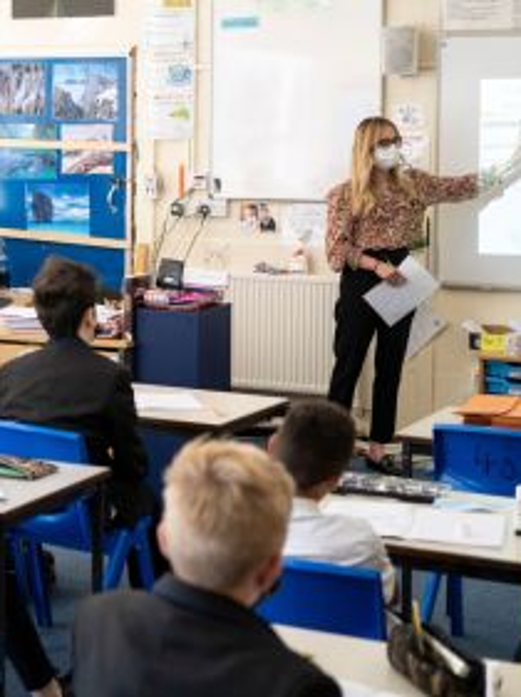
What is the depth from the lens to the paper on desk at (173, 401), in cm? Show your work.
Edge pixels: (134, 400), (199, 400)
True size parallel to the image plane ~ 22.7 cm
Size in the image = 199 - 134 = 65 px
Focal length ~ 1720 px
Depth = focal length * true size / size in the image = 1720 * 22.7 / 65 = 600.7 cm
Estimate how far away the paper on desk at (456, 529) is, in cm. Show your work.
Edge pixels: (411, 523), (507, 531)
True size parallel to the image plane ~ 23.4 cm
Size in the image = sqrt((507 - 411)**2 + (531 - 523)**2) = 96 px
Depth = focal length * true size / size in the image = 1720 * 23.4 / 96 = 419.2 cm
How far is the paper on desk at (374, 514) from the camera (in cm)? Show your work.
Edge pixels: (320, 504), (412, 524)
True size parallel to the image plane ~ 23.7 cm
Size in the image = sqrt((412 - 320)**2 + (524 - 504)**2) = 94 px
Depth = focal length * true size / size in the image = 1720 * 23.7 / 94 = 433.7 cm
